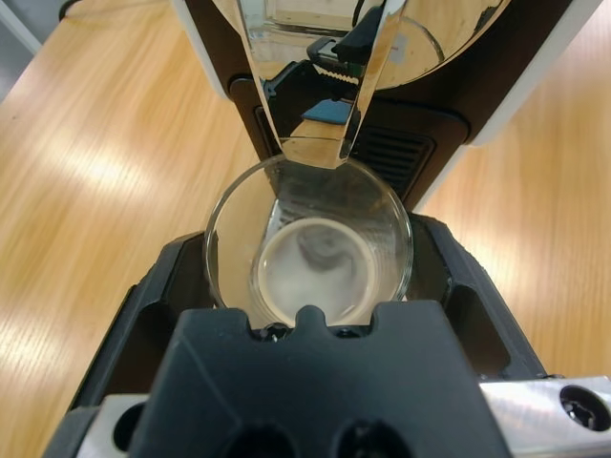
Query: From the camera's point of view, which is nearer: pixel <510, 268> or pixel <549, 85>? Use a full sentence.
Result: Between pixel <510, 268> and pixel <549, 85>, the one that comes first in depth is pixel <510, 268>.
Query: Length of the straight line joining pixel <92, 193> and pixel <141, 98>? Use a full sentence.
Result: The distance separating pixel <92, 193> and pixel <141, 98> is roughly 9.9 cm.
Query: What distance separates pixel <141, 98> from the camera? Use a full sentence.
Result: Pixel <141, 98> lies at roughly 26.1 cm from the camera.
Query: Let me know the depth of pixel <474, 276>. Use a full sentence.
Result: The depth of pixel <474, 276> is 8.2 cm.
